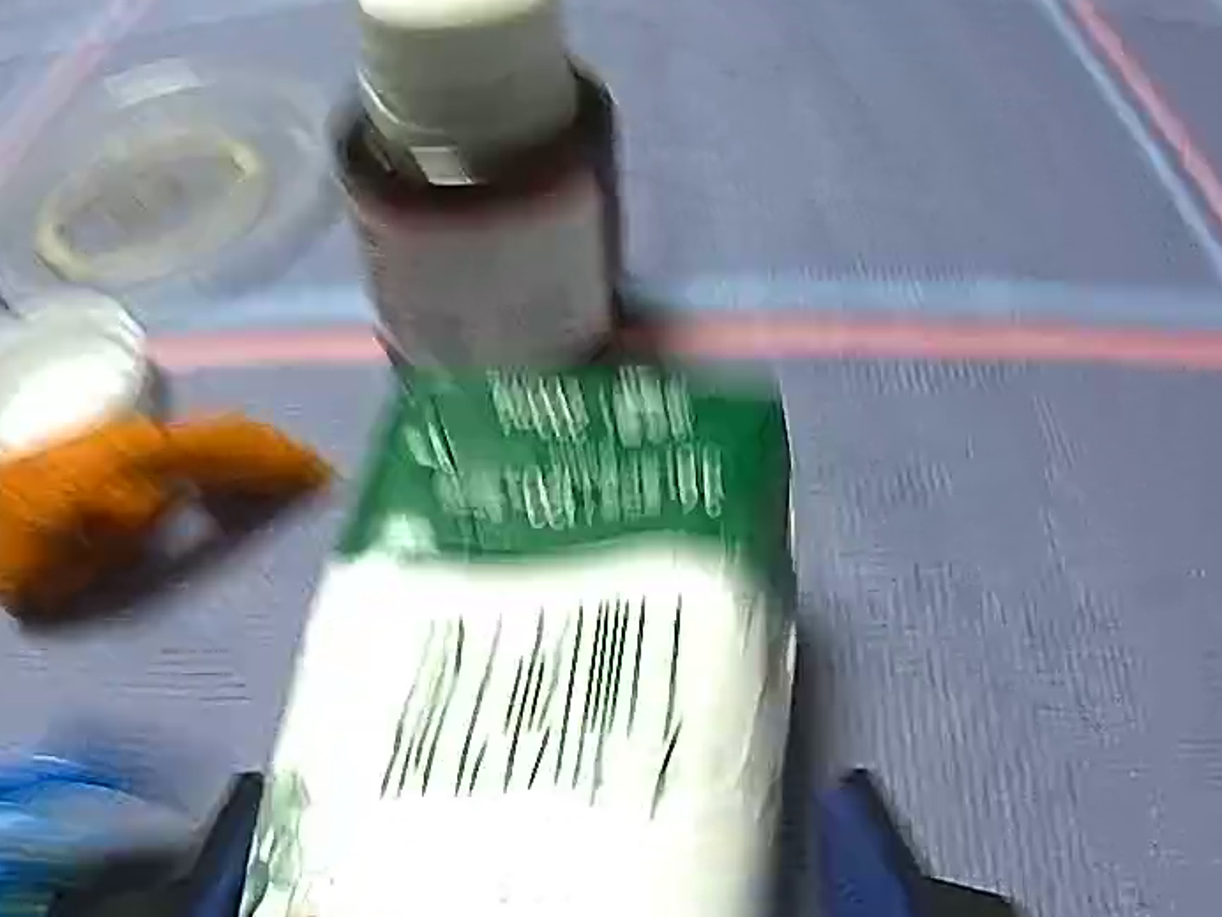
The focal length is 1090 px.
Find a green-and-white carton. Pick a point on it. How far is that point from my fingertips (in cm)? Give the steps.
Where the fingertips would meet: pixel (562, 839), depth ≈ 12.9 cm
Green-and-white carton: pixel (537, 815), depth ≈ 8.9 cm
Forward = object depth - fingertip depth = 8.9 - 12.9 = -4.0 cm
Right of the fingertips ≈ -0.2 cm
Down from the fingertips ≈ -1.4 cm
Distance = √(forward² + right² + down²) = √((-4.0)² + (-0.2)² + (-1.4)²) = 4.2 cm
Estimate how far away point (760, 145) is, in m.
0.23
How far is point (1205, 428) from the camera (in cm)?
16.7
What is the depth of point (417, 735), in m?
0.09
